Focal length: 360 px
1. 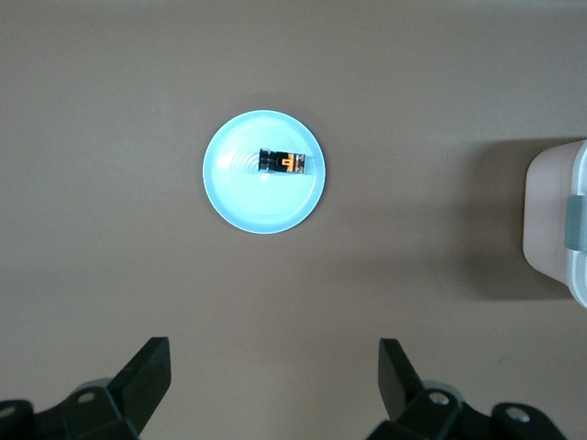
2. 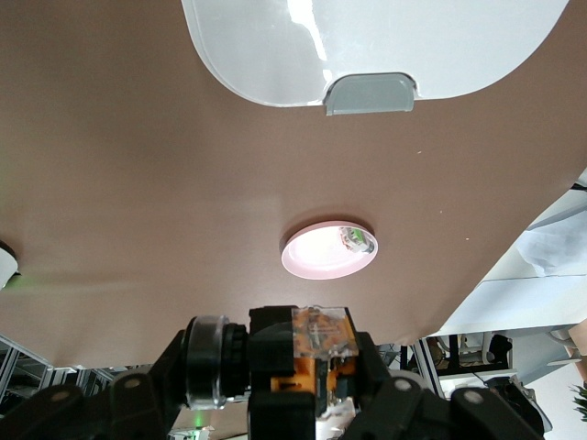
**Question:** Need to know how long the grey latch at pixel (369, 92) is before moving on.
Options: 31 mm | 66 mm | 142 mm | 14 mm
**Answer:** 66 mm

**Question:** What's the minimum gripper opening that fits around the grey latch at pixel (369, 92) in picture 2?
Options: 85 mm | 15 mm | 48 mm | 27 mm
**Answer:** 27 mm

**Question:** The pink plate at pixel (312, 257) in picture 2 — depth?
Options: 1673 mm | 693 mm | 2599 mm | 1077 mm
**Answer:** 693 mm

